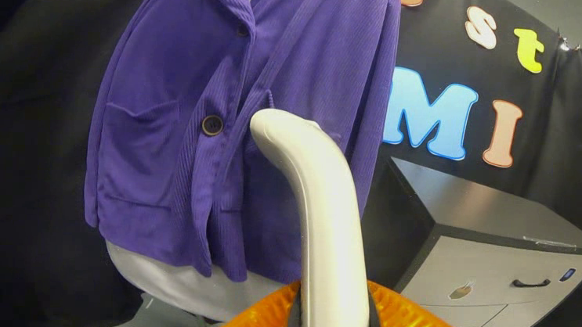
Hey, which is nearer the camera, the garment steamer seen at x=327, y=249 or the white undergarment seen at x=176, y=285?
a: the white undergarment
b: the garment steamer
b
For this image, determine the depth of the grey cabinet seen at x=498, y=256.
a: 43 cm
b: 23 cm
b
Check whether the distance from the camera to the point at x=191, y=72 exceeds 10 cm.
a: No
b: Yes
b
